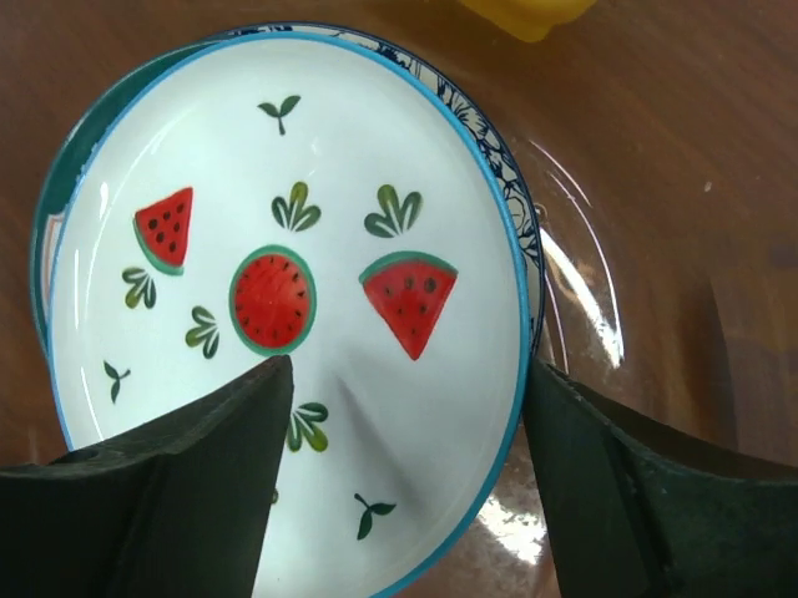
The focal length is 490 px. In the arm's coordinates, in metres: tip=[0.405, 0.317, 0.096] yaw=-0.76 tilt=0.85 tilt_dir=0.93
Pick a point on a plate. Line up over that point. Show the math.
Plate: at (283, 198)
Going straight down, the gripper lands at: (411, 358)
Offset right in the image ~ -0.050 m
Offset up in the image ~ 0.057 m
Image right, in the arm's axes = (cos(yaw), sin(yaw)) = (cos(-0.76), sin(-0.76)) = (0.725, -0.689)
Image up, in the arm's axes = (-sin(yaw), cos(yaw)) = (0.689, 0.725)
Move = offset right * image right + offset up * image up = -0.050 * (0.725, -0.689) + 0.057 * (0.689, 0.725) = (0.003, 0.076) m
New position = tip + move = (0.405, 0.317) + (0.003, 0.076) = (0.408, 0.393) m
Distance to move = sqrt(0.003**2 + 0.076**2) = 0.076 m
Lined up to begin with (within 0.02 m)? 0.076 >= 0.02, so no
